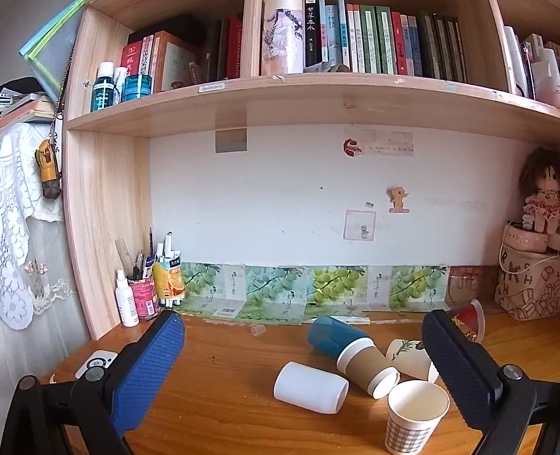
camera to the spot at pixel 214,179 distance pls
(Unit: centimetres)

It's roughly 68.5 cm from the lens.

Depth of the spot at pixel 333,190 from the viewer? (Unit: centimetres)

The depth is 63.9 cm.

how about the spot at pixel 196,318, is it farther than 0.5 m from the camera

Yes.

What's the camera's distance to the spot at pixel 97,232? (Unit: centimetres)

Somewhere near 52.2 cm.

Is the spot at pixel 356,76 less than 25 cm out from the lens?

No.

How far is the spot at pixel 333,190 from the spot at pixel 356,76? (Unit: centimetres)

I'd say 34.3 cm.

